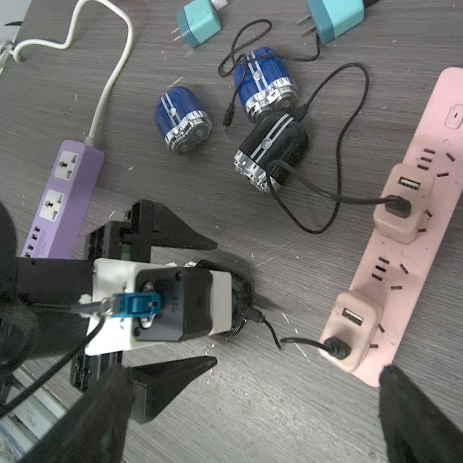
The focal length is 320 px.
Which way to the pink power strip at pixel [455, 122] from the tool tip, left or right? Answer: Right
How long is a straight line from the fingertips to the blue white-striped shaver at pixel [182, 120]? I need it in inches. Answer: 11.8 in
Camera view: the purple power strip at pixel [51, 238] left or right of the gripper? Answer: Left
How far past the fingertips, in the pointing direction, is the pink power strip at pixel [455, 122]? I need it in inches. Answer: 7.0 in
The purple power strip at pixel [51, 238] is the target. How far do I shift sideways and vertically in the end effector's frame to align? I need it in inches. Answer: Left: 10.2 in, down: 5.1 in
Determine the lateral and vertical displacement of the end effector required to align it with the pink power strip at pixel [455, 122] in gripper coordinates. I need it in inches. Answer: Right: 5.5 in, up: 1.0 in
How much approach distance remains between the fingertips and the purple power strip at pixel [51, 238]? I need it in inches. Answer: 10.4 in
